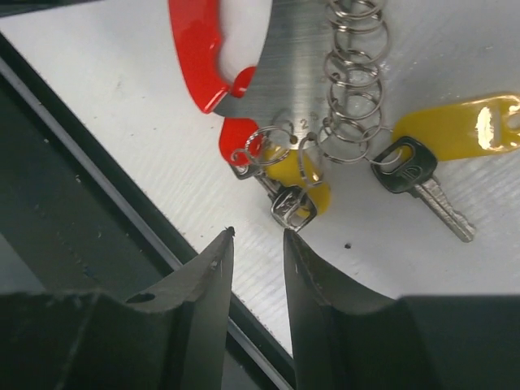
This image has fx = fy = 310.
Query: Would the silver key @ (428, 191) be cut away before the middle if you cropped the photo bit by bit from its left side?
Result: No
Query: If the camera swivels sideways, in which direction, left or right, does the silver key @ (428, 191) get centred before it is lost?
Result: Right
